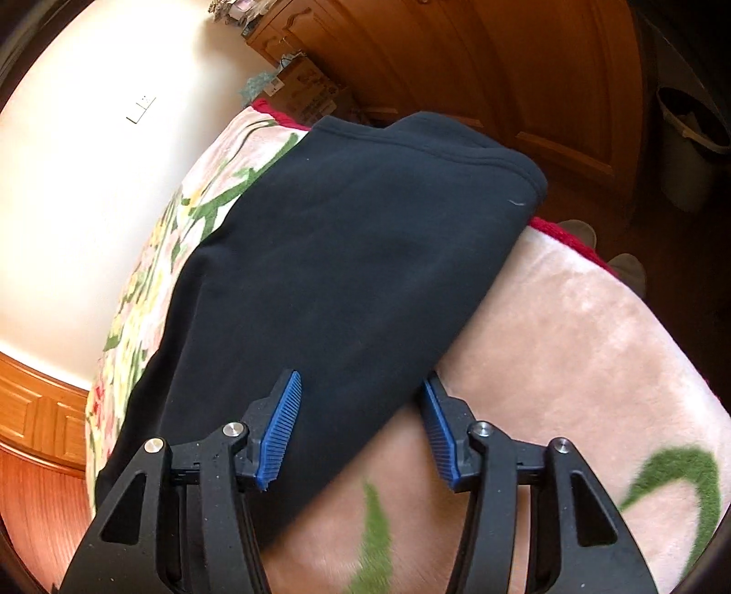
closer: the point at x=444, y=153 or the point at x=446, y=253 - the point at x=446, y=253
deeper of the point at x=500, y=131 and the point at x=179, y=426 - the point at x=500, y=131
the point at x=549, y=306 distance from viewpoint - 4.2 inches
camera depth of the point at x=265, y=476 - 2.6 inches
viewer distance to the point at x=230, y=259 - 7.3 inches
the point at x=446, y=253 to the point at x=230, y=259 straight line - 5.8 inches
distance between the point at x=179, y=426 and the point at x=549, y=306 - 8.8 inches
